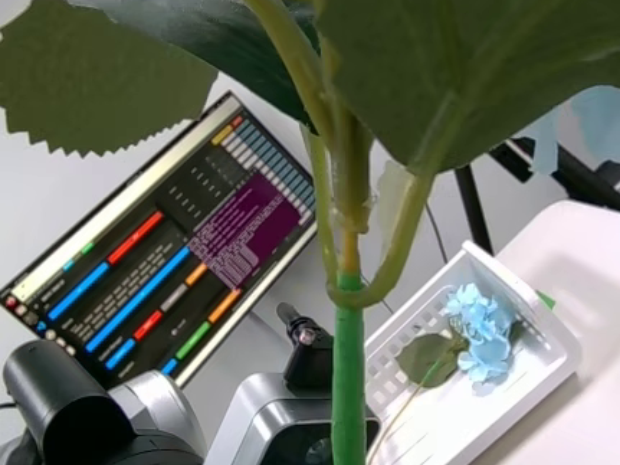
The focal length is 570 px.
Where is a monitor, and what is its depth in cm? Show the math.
Pixel: (158, 256)
Opposite edges: (115, 193), (228, 322)
Span in the image = √((228 − 115)² + (322 − 193)²) = 171 px
Physical span ≈ 59.1 cm
Depth = focal length × physical span / span in the image = 570 × 59.1 / 171 = 197.0 cm
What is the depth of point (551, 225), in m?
0.990
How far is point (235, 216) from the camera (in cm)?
207.5
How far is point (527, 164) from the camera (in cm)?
120.1
